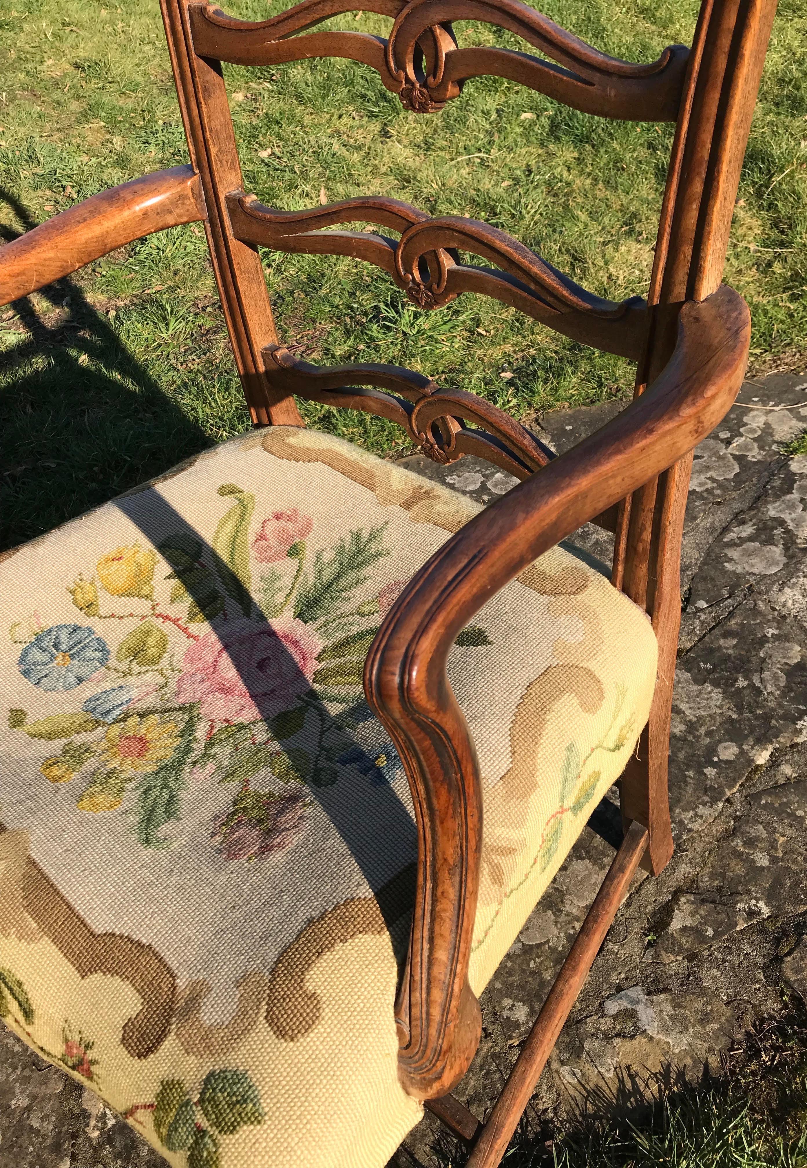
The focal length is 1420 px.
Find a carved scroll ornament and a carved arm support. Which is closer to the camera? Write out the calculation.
Carved scroll ornament: pixel (444, 269), depth ≈ 106.0 cm
Carved arm support: pixel (452, 607), depth ≈ 74.5 cm
Depths: 74.5 < 106.0
Closer to the camera: carved arm support
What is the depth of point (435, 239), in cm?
104.3
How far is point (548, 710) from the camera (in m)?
0.970
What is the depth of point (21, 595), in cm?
110.2
